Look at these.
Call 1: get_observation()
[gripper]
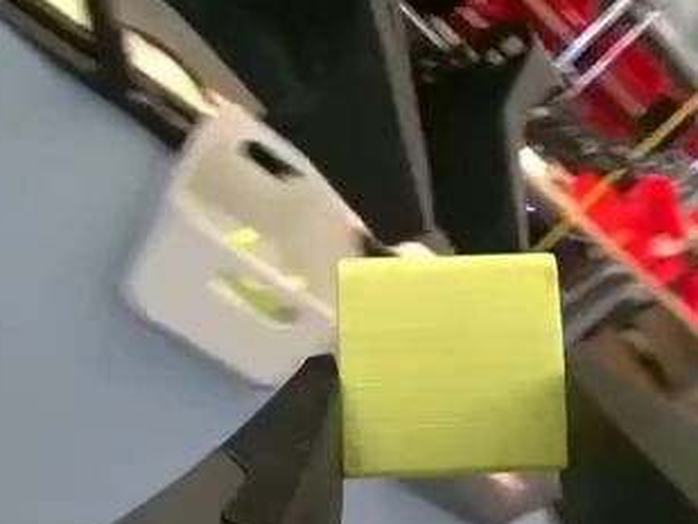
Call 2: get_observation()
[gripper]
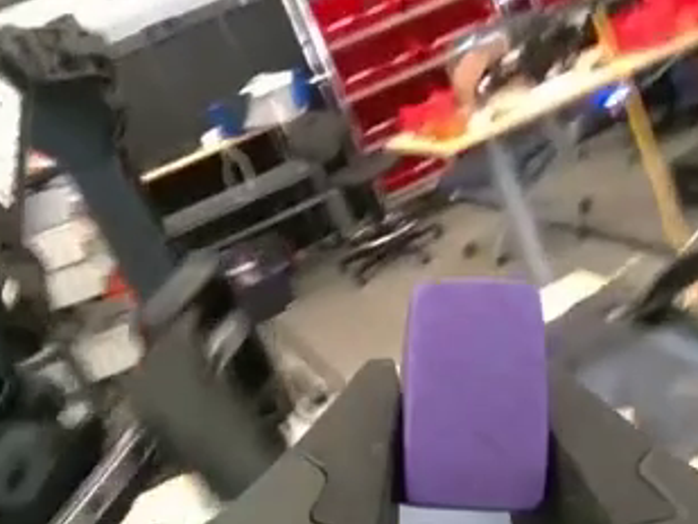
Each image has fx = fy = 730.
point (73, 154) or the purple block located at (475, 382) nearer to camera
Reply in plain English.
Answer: It looks like the purple block located at (475, 382) is nearer.
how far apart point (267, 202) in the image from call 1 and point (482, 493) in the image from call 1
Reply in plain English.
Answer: The distance is about 28.7 cm.
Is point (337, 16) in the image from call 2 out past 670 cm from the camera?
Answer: No.
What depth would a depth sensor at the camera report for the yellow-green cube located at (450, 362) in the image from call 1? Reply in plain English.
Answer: I'd say 10.4 cm.
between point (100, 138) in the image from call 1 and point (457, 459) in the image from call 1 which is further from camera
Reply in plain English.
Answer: Point (100, 138) in the image from call 1 lies farther out.
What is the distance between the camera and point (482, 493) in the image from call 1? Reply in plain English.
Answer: Approximately 53.1 cm.
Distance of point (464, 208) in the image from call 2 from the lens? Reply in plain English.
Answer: About 420.2 cm.
